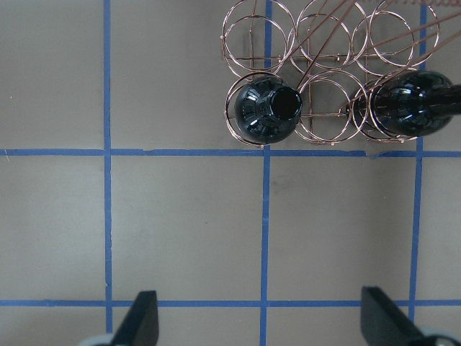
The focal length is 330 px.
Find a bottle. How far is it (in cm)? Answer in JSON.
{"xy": [268, 106], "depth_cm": 26.5}
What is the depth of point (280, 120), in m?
0.260
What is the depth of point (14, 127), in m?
0.503
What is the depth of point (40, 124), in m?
0.504
